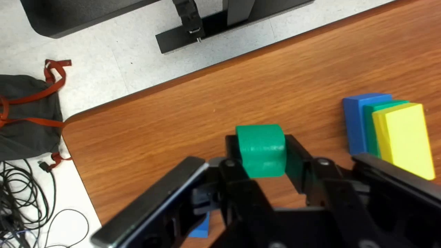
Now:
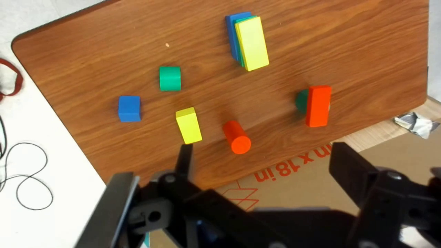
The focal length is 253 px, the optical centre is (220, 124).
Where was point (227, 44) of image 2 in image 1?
[343, 137]
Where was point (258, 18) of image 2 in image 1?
[418, 106]
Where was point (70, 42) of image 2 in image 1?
[130, 126]
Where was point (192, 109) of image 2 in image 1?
hidden
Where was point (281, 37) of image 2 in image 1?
[430, 129]
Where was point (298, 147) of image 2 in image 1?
out of view
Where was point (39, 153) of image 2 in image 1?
[82, 222]
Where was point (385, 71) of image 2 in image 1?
out of view
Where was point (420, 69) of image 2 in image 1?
out of view
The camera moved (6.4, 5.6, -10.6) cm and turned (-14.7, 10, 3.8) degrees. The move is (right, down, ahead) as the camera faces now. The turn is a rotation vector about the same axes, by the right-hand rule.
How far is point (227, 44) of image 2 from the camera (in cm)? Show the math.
Same point in image 1: (343, 137)
Lens distortion: small
With the camera's turn undone = (343, 137) rotated by (14.7, -10, -3.8) degrees = (293, 66)
Disparity in x = 293 − 227 = 66 px
Pixels from centre = 293 − 220 = 73 px
Depth = (focal length × move right − pixels from centre × move ahead) / disparity = (253 × 6.4 − 73 × (-10.6)) / 66 = (1619.2 − (-773.8)) / 66 = 2393 / 66 = 36.3 cm
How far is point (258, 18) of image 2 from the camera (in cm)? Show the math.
Same point in image 1: (418, 106)
Lens distortion: small
With the camera's turn undone = (418, 106) rotated by (14.7, -10, -3.8) degrees = (360, 33)
Disparity in x = 360 − 258 = 102 px
Pixels from centre = 360 − 220 = 140 px
Depth = (focal length × move right − pixels from centre × move ahead) / disparity = (253 × 6.4 − 140 × (-10.6)) / 102 = (1619.2 − (-1484)) / 102 = 3103.2 / 102 = 30.4 cm
